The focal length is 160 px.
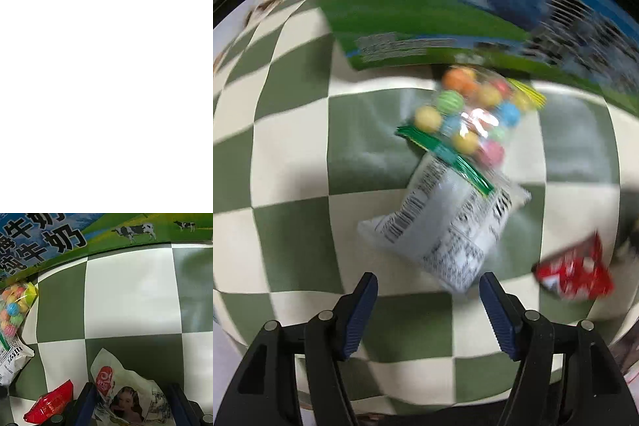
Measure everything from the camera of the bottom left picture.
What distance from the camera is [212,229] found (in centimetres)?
9.1

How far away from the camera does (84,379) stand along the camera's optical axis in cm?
13.3

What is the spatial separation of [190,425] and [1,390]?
21.7cm

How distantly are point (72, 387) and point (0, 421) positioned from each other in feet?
0.639

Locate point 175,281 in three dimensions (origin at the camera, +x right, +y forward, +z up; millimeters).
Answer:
(50, 114, 30)

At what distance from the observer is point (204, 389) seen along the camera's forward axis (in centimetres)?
9.1

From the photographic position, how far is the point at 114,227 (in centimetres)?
11.1

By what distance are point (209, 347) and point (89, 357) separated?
9.3cm

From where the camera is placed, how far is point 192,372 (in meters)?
0.097

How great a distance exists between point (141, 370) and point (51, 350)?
0.092m

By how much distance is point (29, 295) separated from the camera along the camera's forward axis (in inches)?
7.01

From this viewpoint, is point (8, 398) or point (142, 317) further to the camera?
point (8, 398)

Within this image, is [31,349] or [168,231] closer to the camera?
[168,231]

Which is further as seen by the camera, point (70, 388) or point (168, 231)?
point (70, 388)

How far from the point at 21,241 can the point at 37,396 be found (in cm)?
16.3

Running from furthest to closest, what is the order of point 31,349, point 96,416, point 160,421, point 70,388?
point 31,349 → point 70,388 → point 96,416 → point 160,421

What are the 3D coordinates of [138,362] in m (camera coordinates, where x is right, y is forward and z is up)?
(0.023, 0.114, -0.031)

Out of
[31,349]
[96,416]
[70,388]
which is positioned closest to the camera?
[96,416]

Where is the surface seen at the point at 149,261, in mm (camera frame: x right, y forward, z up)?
(33, 125, 48)

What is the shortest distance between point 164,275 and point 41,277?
0.133m

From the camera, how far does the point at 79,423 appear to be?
72 mm

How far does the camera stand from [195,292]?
4.19 inches

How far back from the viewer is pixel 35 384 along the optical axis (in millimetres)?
169
